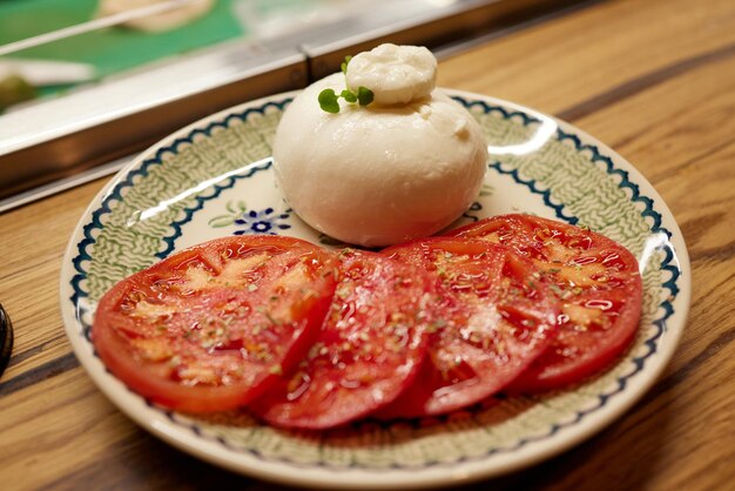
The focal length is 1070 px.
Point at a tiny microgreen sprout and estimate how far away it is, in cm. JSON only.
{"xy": [345, 94], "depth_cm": 41.8}
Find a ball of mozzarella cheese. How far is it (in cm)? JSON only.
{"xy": [379, 165], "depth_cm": 40.7}
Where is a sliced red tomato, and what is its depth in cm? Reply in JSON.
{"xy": [216, 321], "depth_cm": 36.5}
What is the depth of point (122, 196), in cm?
43.7
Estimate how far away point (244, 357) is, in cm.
35.2
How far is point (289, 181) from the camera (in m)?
0.428
